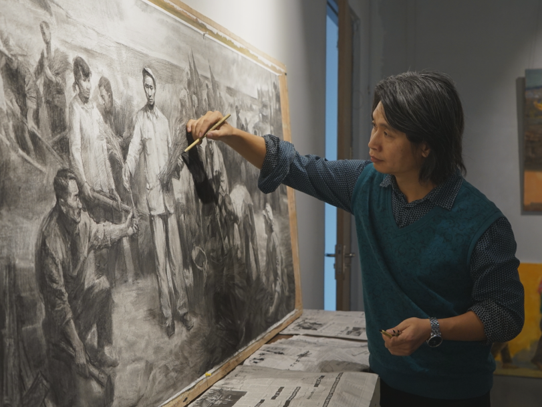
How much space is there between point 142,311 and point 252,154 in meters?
0.61

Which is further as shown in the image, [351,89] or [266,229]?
[351,89]

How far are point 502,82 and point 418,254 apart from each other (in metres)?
2.44

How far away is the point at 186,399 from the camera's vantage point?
4.04ft

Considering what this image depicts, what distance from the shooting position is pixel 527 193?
338cm

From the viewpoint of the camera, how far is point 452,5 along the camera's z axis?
3.50m

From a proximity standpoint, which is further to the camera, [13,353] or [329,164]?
[329,164]

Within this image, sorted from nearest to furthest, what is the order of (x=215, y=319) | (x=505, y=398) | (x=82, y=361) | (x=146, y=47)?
(x=82, y=361) → (x=146, y=47) → (x=215, y=319) → (x=505, y=398)

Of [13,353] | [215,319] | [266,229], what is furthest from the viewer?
[266,229]

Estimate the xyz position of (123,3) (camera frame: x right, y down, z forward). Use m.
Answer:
(-0.29, -0.39, 1.06)

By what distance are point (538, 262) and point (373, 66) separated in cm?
160

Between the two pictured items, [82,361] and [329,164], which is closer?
[82,361]

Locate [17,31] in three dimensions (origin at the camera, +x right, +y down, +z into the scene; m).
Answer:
(-0.38, -0.26, 0.81)

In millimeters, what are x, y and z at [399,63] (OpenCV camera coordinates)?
(852, -926, 3656)

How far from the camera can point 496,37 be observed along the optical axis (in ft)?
11.3

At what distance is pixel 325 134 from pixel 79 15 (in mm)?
2140

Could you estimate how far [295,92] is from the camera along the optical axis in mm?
2382

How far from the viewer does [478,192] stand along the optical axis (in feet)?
4.77

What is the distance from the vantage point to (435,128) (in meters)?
1.38

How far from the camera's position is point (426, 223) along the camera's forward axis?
141cm

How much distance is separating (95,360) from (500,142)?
309 cm

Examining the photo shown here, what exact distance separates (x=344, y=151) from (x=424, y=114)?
5.78 ft

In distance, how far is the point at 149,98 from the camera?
3.79 feet
